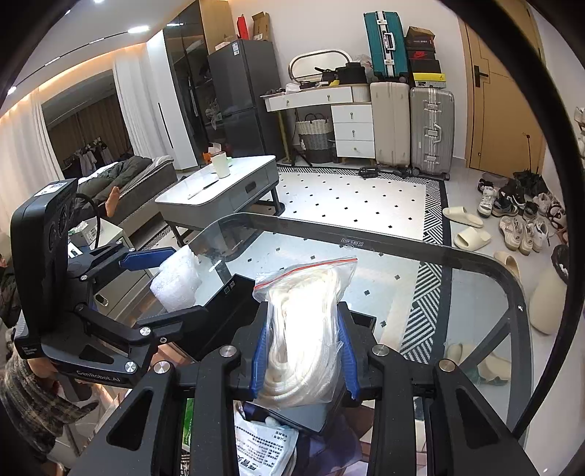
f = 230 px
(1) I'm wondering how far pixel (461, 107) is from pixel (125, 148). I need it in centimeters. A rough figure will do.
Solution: about 463 centimeters
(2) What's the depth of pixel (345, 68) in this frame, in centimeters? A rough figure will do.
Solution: about 130 centimeters
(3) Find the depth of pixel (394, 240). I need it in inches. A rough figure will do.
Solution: about 15 inches
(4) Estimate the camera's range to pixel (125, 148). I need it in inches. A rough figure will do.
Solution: about 101 inches
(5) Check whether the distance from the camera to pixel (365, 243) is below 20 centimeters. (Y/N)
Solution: N
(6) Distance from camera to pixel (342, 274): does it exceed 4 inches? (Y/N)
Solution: Y
